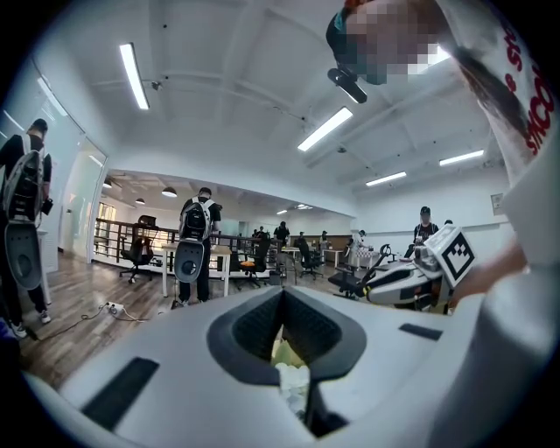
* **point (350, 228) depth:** 540.8cm
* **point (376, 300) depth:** 17.2cm
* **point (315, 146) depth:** 325.3cm
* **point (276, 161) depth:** 354.2cm
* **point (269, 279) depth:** 268.6cm
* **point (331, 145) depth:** 308.4cm
